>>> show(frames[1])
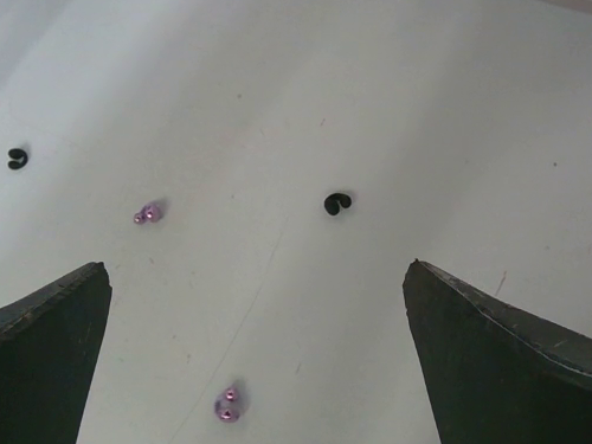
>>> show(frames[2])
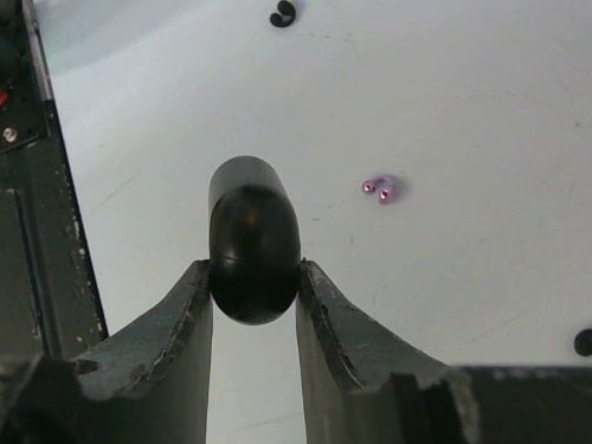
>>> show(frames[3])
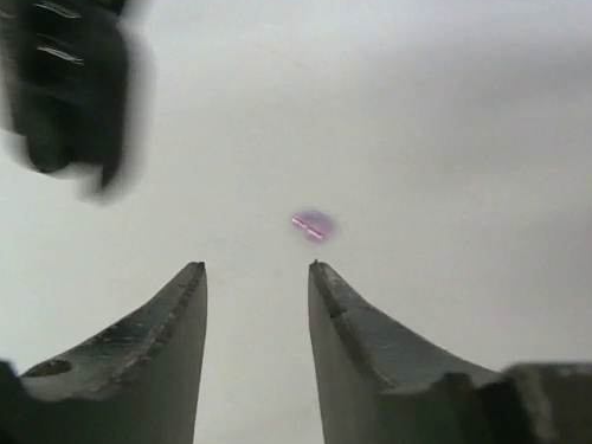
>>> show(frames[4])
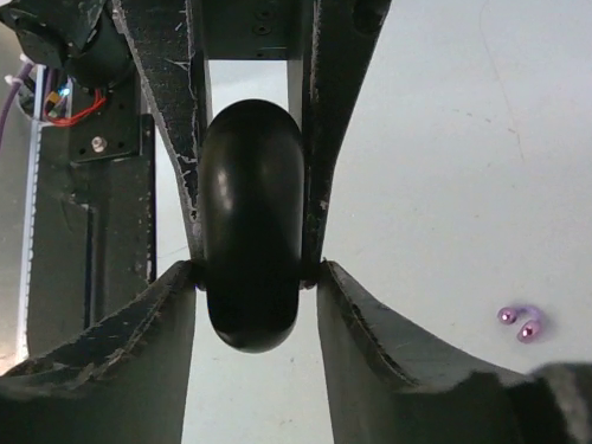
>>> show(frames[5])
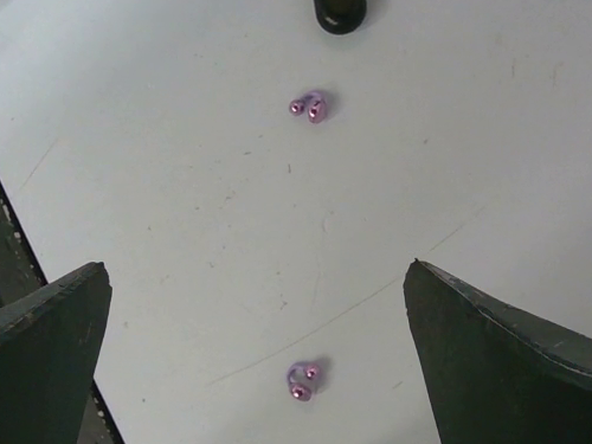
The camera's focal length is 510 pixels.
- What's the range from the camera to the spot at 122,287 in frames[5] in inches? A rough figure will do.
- approx. 17 inches
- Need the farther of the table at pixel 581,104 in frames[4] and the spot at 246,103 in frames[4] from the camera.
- the table at pixel 581,104 in frames[4]
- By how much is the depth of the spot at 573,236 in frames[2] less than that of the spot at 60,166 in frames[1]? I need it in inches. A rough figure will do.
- 6 inches
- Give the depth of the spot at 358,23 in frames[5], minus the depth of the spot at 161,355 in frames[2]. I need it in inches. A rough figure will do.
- 12 inches
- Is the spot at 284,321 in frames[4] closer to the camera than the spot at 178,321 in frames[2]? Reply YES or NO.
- NO
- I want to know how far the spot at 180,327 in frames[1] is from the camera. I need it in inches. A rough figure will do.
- approx. 19 inches
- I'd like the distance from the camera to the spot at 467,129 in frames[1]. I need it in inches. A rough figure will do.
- approx. 21 inches
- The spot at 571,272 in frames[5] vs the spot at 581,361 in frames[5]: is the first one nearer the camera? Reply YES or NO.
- NO
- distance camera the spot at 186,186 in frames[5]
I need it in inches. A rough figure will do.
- approx. 17 inches
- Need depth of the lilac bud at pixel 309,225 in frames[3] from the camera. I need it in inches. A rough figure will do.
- approx. 18 inches
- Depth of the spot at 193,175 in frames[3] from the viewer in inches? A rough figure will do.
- approx. 17 inches
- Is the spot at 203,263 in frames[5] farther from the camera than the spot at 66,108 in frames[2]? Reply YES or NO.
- NO
